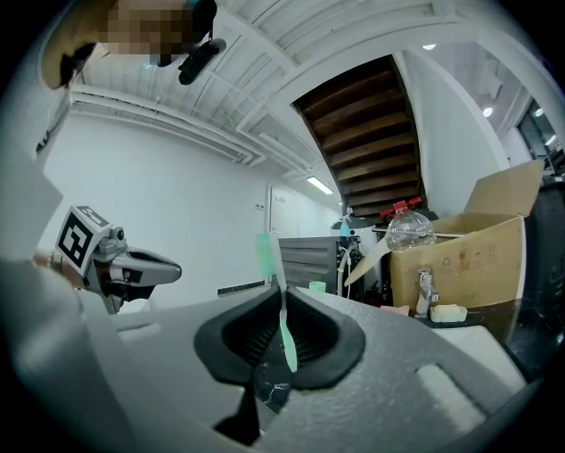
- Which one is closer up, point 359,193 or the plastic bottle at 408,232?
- The plastic bottle at 408,232.
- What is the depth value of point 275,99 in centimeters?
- That's 112cm.
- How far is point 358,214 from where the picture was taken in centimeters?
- Looks like 216cm.
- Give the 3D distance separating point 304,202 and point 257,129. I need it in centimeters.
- 210cm or so.
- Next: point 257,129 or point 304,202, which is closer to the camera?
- Closer: point 257,129
